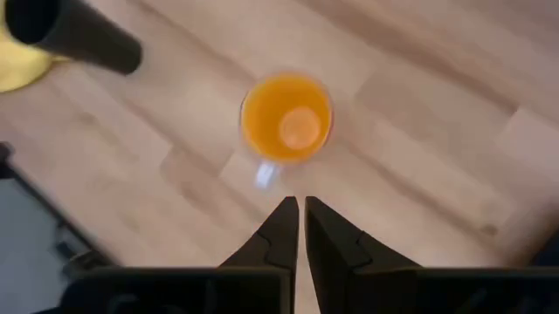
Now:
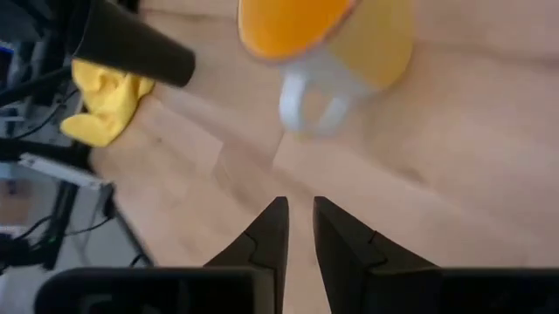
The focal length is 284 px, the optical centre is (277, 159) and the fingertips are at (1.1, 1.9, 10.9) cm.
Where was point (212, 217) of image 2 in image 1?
[158, 204]
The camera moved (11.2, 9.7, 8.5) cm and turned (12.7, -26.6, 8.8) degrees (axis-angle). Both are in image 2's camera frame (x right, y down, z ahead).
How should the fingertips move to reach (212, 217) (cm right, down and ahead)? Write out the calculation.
Match in image 1: (158, 204)
Lens distortion: small
Corrected for the turn = (158, 204) rotated by (-12.7, 26.6, -8.8) degrees = (306, 275)
Parallax in x = 306 − 212 = 94 px
Pixels from centre = 306 − 277 = 29 px
Depth = (focal length × move right − pixels from centre × move ahead) / parallax = (284 × 11.2 − 29 × 8.5) / 94 = (3180.8 − 246.5) / 94 = 2934.3 / 94 = 31.2 cm
Right of the camera = (x − centre x) × depth / focal length = (212 − 277) × 31.2 / 284 = -7.1 cm
Down from the camera = (y − centre y) × depth / focal length = (217 − 159) × 31.2 / 284 = 6.4 cm
Offset = (right, down, depth) − fingertips = (-7.1, 6.4, 31.2) − (1.1, 1.9, 10.9) = (-8.2, 4.5, 20.3) cm
Between the fingers? no
